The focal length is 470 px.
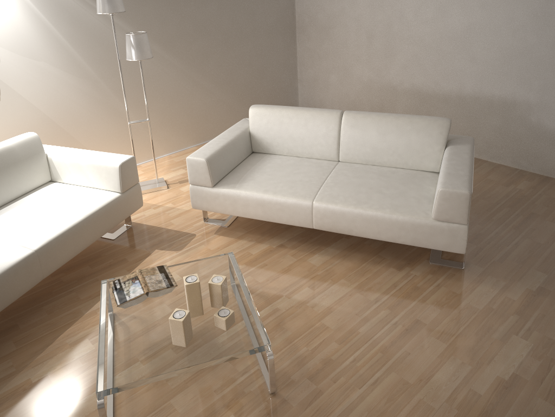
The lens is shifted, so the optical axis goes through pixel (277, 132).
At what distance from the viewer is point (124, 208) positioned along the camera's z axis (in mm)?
3155

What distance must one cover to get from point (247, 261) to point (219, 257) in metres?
0.41

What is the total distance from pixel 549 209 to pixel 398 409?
83.9 inches

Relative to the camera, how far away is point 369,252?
3.01 meters

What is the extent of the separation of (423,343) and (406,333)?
0.09m

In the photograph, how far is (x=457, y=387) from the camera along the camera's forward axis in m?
2.04

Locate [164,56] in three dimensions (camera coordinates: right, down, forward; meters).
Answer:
(-1.07, -0.72, 4.49)

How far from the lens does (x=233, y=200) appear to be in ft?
10.2

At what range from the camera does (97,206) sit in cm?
296

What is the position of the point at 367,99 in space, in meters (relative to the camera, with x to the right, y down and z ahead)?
(0.97, -0.35, 5.09)

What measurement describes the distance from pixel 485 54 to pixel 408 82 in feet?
2.65

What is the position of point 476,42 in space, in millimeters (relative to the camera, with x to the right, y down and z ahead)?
(1698, -771, 4057)

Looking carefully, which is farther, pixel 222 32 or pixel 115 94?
pixel 222 32

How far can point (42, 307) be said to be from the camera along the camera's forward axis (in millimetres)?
2668

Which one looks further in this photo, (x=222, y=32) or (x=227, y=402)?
(x=222, y=32)

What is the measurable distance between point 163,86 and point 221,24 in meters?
0.89

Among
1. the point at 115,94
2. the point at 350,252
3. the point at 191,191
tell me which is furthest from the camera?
the point at 115,94

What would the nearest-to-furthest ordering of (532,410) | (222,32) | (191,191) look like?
(532,410) < (191,191) < (222,32)

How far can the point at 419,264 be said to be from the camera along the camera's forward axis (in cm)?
287

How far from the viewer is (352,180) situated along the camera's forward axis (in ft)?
10.1

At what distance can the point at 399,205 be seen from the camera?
2771mm

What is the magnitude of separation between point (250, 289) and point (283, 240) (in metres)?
0.53
